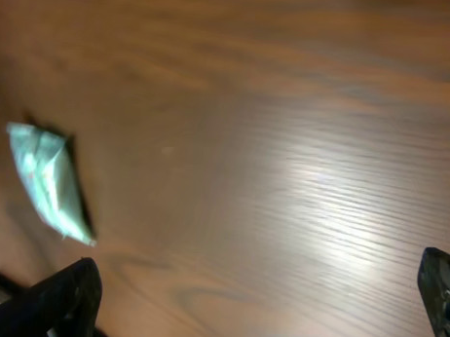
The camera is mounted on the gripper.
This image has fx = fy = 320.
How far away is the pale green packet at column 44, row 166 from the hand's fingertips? Measured at the fingertips, my distance to the pale green packet at column 44, row 166 is 29 cm.
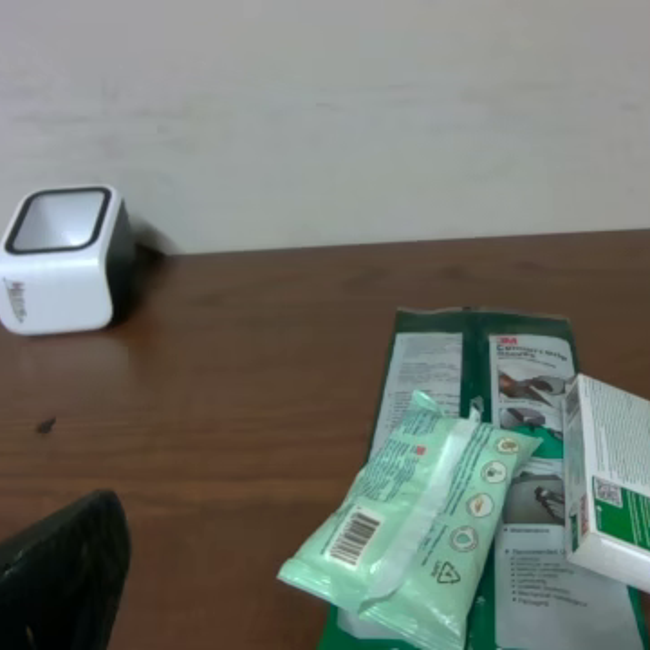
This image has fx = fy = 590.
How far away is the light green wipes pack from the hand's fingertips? Measured at the fingertips, my distance to the light green wipes pack is 17 cm.
